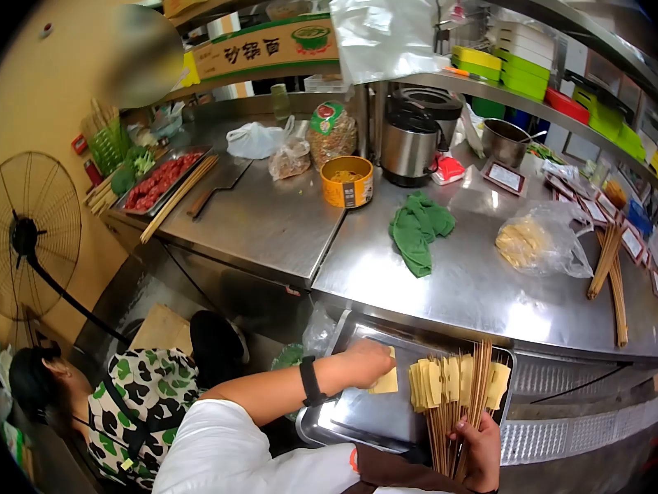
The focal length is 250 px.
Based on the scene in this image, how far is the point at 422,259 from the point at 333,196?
0.784 ft

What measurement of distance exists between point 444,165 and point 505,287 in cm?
36.4

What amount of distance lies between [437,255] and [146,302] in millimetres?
1910

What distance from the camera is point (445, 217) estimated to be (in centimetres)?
50.7

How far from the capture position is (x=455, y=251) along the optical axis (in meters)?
0.49

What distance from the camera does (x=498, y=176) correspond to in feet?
2.06

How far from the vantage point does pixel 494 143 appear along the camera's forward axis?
0.68 m

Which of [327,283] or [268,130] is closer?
[327,283]

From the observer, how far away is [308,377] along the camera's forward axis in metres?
0.33

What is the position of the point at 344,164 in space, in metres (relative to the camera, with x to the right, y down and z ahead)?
(0.038, -0.207, 0.610)

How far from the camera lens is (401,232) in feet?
1.62

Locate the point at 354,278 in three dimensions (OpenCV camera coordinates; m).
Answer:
(0.047, 0.059, 0.471)

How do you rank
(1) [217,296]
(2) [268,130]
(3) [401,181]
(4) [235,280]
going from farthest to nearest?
(1) [217,296] > (4) [235,280] > (2) [268,130] > (3) [401,181]

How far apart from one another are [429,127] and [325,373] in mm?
543

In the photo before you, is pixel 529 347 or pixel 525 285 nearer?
pixel 529 347

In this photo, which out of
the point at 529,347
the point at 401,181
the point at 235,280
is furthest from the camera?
the point at 235,280

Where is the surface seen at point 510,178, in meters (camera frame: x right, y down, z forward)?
(0.563, -0.217, 0.616)

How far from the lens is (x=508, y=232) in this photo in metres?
0.47

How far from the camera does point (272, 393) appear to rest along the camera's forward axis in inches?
11.72

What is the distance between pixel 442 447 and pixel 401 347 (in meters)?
0.23

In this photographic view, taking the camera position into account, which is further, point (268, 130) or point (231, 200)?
point (268, 130)

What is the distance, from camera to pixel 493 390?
1.130 feet

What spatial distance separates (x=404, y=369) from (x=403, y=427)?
12.3 centimetres
